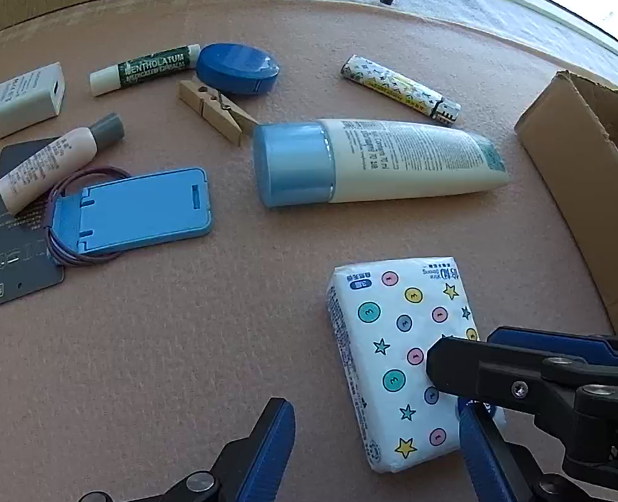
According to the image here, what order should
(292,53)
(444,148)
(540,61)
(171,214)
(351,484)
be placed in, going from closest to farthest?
(351,484), (171,214), (444,148), (292,53), (540,61)

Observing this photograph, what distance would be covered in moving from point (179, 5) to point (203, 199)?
9.69 inches

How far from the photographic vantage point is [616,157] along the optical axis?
0.19 meters

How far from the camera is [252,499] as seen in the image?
7.5 cm

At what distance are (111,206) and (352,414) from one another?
156 mm

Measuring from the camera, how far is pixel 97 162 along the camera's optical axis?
0.20 m

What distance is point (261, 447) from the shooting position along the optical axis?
92mm

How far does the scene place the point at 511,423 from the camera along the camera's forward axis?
0.16 m

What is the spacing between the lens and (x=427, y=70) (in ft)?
0.99

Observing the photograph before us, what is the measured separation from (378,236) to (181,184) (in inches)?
4.28

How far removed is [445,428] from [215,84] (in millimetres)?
232

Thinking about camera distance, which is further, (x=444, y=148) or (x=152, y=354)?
(x=444, y=148)

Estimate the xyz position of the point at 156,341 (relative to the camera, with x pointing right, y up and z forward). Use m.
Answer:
(-0.069, -0.037, 0.158)

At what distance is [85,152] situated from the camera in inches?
7.41

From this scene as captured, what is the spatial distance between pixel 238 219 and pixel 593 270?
23.9 cm

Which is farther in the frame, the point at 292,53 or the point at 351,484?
the point at 292,53

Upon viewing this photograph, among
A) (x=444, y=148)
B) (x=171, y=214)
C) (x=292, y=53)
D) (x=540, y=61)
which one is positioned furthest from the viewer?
(x=540, y=61)

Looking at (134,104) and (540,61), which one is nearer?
(134,104)

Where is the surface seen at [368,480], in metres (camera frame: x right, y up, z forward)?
(0.023, -0.098, 0.143)

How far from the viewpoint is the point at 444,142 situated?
21.3 centimetres

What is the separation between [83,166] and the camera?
19.3cm

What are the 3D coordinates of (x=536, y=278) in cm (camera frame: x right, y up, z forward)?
(14.3, -1.4, 21.3)

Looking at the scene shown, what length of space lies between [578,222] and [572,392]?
211mm
